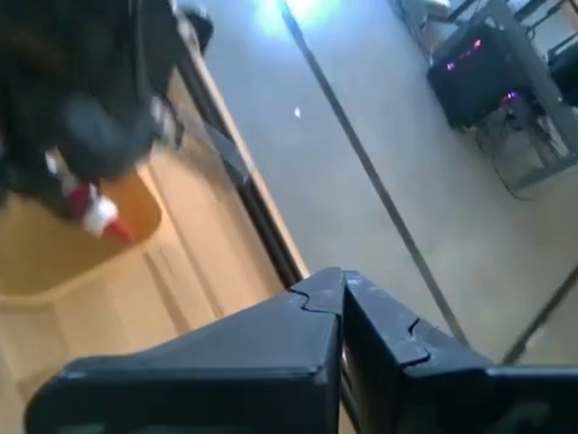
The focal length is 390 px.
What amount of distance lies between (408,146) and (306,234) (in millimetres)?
1014

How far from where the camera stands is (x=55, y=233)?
1.261 feet

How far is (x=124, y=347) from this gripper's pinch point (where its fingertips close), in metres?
0.338

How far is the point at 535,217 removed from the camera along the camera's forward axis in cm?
271.0

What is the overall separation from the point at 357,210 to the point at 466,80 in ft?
4.566

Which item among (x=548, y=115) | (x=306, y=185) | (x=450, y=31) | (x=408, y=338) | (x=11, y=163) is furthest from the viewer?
(x=450, y=31)

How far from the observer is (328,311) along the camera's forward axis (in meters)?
0.077

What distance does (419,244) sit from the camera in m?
1.975

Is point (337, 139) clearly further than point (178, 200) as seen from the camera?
Yes

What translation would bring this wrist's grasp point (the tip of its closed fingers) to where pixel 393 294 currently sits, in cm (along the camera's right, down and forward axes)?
(46.1, 33.6, 164.7)

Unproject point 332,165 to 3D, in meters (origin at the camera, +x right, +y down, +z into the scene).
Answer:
(0.214, -0.246, 1.872)

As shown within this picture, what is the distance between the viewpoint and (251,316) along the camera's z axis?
73 millimetres

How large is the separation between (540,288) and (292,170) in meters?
1.853

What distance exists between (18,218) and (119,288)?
0.111m

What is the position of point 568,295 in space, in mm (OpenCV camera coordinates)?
(1909, 539, 2538)

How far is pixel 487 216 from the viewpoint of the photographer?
239.7 cm

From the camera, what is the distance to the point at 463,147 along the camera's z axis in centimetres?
257.0

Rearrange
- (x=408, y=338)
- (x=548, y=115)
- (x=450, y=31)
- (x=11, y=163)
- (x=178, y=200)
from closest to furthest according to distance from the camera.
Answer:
(x=408, y=338)
(x=11, y=163)
(x=178, y=200)
(x=548, y=115)
(x=450, y=31)

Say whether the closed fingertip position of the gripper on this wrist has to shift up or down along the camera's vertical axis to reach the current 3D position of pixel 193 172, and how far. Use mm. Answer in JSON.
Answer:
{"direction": "up", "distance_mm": 73}

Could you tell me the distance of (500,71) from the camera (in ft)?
7.689

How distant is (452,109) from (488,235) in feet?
2.968

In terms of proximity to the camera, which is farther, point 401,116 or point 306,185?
point 401,116

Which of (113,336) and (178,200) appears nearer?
(113,336)

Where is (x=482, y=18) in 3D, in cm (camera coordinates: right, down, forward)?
(123.1, -126.2, 240.1)

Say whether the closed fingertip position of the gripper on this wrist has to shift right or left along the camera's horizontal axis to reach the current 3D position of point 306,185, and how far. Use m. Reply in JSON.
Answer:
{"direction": "right", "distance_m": 0.064}

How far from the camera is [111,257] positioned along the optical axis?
1.216 feet
